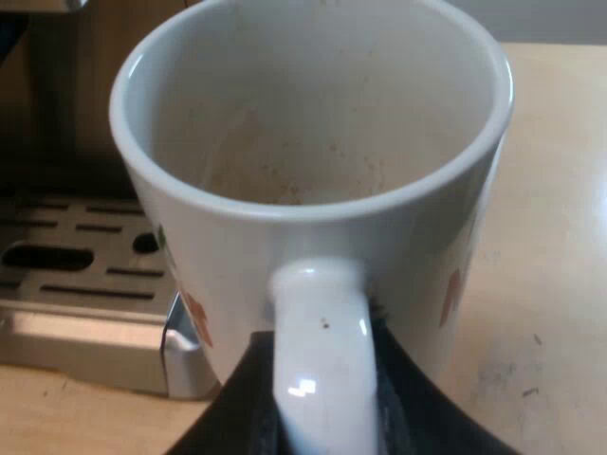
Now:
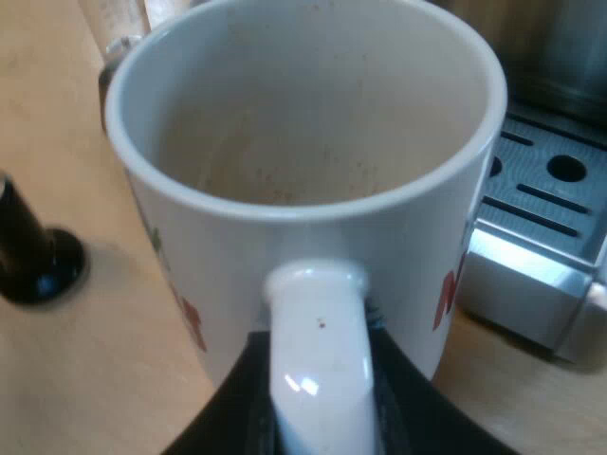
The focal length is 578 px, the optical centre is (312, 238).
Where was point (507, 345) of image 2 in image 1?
[154, 392]
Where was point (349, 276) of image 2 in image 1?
moved
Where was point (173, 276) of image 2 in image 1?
moved
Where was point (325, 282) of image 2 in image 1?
moved
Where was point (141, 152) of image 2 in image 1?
moved
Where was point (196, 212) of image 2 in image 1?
moved
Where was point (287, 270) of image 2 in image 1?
moved
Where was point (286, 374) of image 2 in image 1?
moved
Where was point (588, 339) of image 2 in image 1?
[186, 370]
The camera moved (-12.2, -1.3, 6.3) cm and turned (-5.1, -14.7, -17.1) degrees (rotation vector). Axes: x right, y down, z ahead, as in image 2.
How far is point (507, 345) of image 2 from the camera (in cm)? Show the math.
Same point in image 1: (154, 392)
Lens distortion: small
Without the rotation = (154, 392) rotated by (5.1, 14.7, 17.1) degrees = (277, 305)
Parallax in x = 277 − 507 = -230 px
Pixels from centre = 277 − 312 = -35 px
Depth = (focal length × move right − pixels from centre × move ahead) / parallax = (578 × (-12.2) − (-35) × 6.3) / (-230) = (-7051.6 − (-220.5)) / (-230) = -6831.1 / (-230) = 29.7 cm
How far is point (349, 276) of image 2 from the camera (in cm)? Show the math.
Same point in image 1: it moved, so can't triangulate
Depth by eye ≈ 10.7 cm
